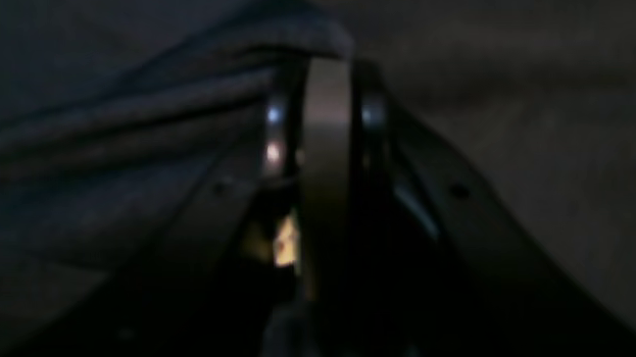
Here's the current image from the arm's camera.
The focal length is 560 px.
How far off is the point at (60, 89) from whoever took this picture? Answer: 167 mm
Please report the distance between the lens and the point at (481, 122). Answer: 171 mm
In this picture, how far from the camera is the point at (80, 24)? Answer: 167 mm
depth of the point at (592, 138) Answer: 170 mm
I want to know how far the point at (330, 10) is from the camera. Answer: 169 mm
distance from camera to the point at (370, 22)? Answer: 169 mm
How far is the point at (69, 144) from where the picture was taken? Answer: 157 mm
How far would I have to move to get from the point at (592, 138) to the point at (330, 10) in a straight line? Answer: 90 mm
